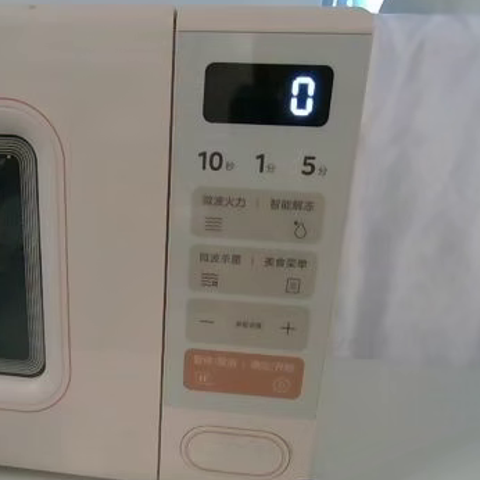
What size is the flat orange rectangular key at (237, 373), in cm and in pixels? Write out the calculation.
True size ≈ 5.8 cm
Edges: (183, 369), (301, 378)
Size in pixels = √((301 - 183)² + (378 - 369)²) = 118 px
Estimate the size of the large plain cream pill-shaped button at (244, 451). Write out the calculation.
True size ≈ 5.7 cm
Edges: (181, 445), (290, 457)
Size in pixels = √((290 - 181)² + (457 - 445)²) = 110 px
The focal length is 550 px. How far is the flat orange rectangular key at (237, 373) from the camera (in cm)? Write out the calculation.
Distance from the camera = focal length × true size / size in pixels = 550 × 5.8 / 118 = 27.0 cm
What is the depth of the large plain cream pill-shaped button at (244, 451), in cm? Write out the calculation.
Distance from the camera = focal length × true size / size in pixels = 550 × 5.7 / 110 = 28.5 cm
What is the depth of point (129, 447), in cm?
29.8
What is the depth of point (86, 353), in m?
0.282
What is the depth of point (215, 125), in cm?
23.3
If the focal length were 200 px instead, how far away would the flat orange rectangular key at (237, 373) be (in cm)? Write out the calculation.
Distance from the camera = focal length × true size / size in pixels = 200 × 5.8 / 118 = 9.8 cm
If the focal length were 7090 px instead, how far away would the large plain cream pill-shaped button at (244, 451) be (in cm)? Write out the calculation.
Distance from the camera = focal length × true size / size in pixels = 7090 × 5.7 / 110 = 367.4 cm
